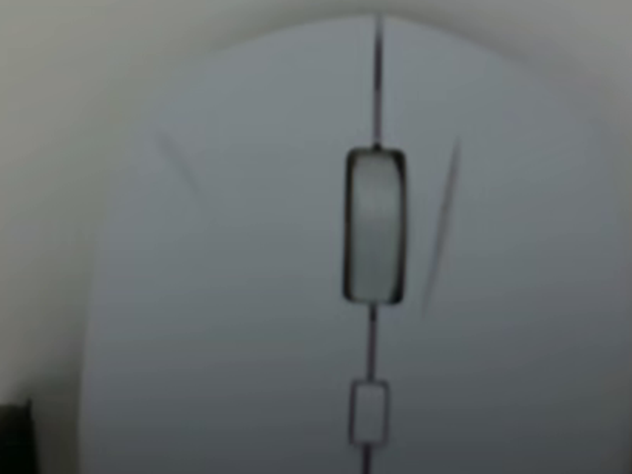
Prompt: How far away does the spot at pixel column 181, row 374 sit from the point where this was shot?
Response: about 9.5 centimetres

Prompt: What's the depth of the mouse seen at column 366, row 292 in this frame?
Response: about 9.6 centimetres

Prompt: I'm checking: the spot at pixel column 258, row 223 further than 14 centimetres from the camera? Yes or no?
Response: no

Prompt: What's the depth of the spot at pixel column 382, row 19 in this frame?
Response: about 9.8 centimetres

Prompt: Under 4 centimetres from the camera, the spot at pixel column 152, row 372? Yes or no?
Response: no

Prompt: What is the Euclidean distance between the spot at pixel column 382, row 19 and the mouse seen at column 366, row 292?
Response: about 2.9 centimetres

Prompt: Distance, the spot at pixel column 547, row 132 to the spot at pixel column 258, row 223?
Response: about 3.2 centimetres

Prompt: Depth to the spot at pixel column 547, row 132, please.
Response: about 9.8 centimetres

